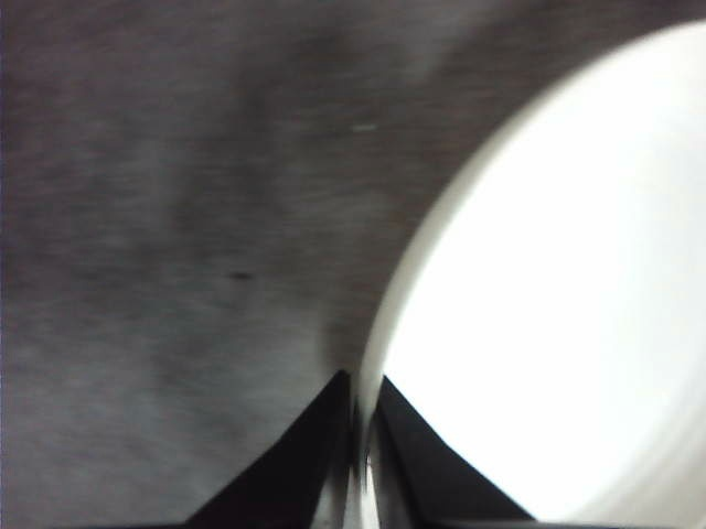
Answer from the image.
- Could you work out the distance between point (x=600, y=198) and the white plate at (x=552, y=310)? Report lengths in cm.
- 3.3 centimetres
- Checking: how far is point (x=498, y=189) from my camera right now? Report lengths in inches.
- 4.9 inches
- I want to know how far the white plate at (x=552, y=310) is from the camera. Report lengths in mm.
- 140 millimetres
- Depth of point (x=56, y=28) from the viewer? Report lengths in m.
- 0.096 metres
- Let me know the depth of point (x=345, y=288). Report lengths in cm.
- 13.9 centimetres
